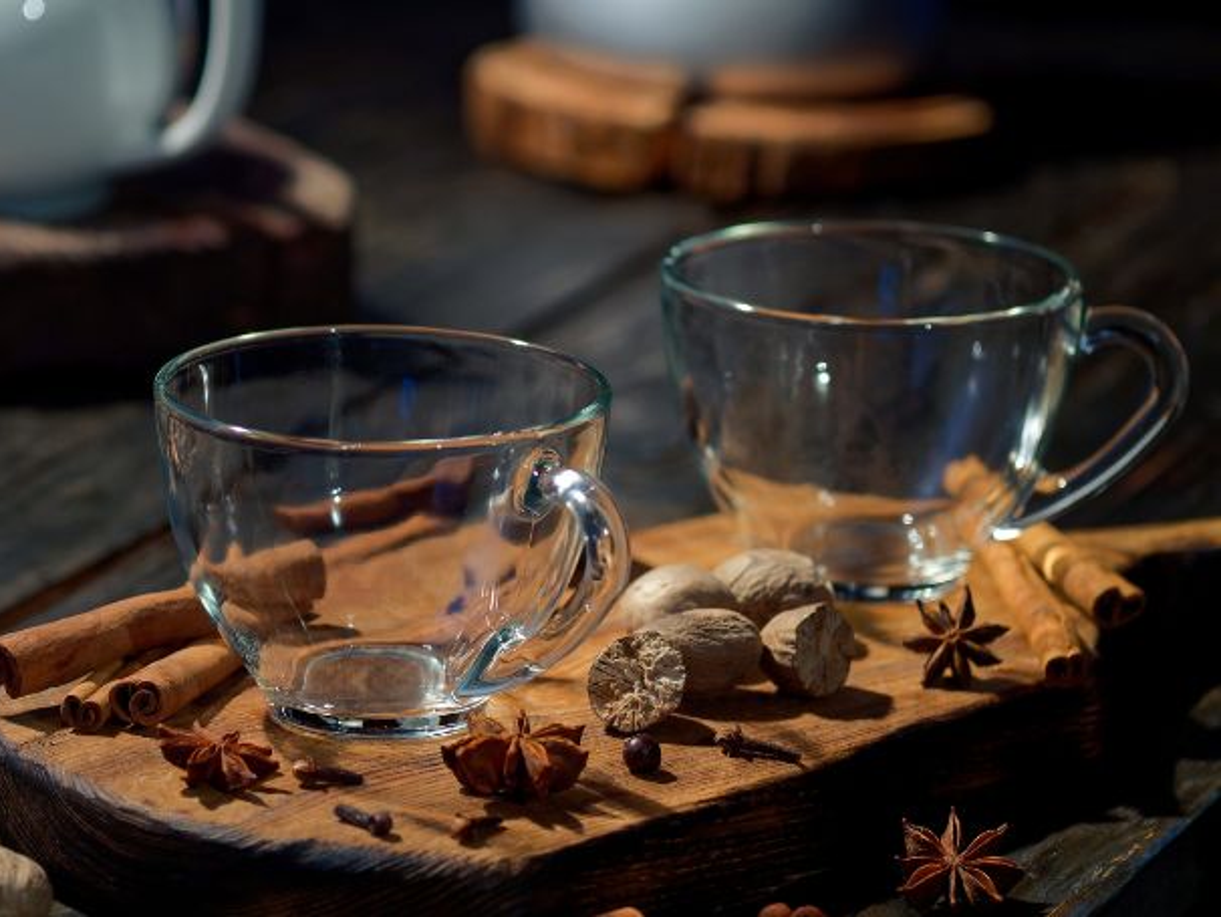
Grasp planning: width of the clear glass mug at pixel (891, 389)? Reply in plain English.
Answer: I'd put it at 11.4 cm.
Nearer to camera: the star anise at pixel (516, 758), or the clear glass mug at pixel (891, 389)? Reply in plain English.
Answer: Pretty sure it's the star anise.
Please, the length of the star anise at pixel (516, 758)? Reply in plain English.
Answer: Somewhere around 2.8 cm.
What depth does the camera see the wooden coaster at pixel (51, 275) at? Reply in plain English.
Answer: Roughly 97.6 cm from the viewpoint.
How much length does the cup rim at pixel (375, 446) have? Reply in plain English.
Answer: 8.9 cm or so.
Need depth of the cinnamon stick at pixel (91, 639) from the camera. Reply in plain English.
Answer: Roughly 70.4 cm from the viewpoint.
